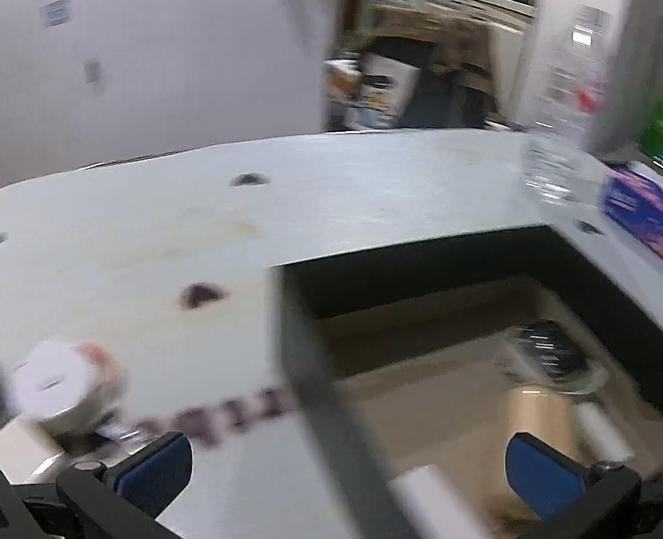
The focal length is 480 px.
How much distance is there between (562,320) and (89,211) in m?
0.40

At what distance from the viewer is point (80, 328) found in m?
0.28

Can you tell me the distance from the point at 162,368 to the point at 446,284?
7.14 inches

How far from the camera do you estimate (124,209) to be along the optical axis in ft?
1.30

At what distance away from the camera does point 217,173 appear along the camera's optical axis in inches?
18.09

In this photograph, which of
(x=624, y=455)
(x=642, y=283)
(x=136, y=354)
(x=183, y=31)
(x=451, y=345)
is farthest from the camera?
(x=183, y=31)

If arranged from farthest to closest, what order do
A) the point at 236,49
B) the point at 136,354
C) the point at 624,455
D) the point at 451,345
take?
the point at 236,49 > the point at 451,345 > the point at 136,354 > the point at 624,455

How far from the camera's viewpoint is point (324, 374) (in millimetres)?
187

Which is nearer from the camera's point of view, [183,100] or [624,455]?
[624,455]

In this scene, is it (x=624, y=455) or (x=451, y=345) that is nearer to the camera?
(x=624, y=455)

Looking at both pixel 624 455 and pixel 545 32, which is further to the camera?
pixel 545 32

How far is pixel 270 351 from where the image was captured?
0.28 meters

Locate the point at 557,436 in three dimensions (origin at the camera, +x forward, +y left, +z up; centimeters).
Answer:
(19.3, -10.5, -7.5)

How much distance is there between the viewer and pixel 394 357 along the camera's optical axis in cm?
28.2

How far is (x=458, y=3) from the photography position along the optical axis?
6.858 feet

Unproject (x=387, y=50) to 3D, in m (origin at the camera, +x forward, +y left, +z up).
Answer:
(1.159, -0.140, 0.580)

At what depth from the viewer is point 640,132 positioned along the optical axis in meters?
1.67

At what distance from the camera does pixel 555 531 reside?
0.06m

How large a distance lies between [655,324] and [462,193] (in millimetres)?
270

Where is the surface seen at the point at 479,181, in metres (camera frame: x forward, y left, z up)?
(0.502, -0.161, 0.099)

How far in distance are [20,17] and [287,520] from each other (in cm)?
110.6

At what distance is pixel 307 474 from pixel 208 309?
0.438 ft

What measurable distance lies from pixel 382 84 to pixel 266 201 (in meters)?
0.92
